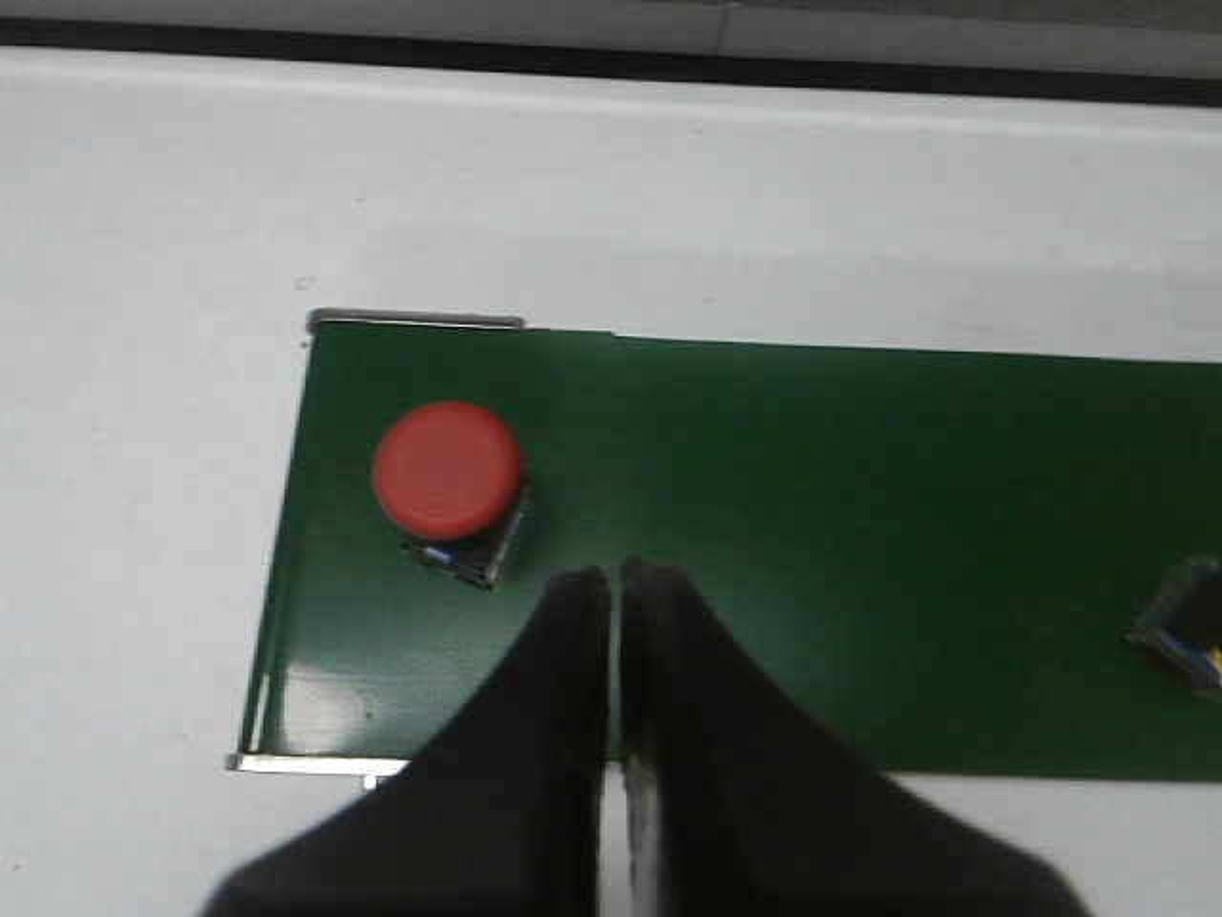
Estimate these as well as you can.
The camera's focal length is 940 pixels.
<question>0.7 in of clearance, enough for the red button at (447,463)?</question>
<answer>No</answer>
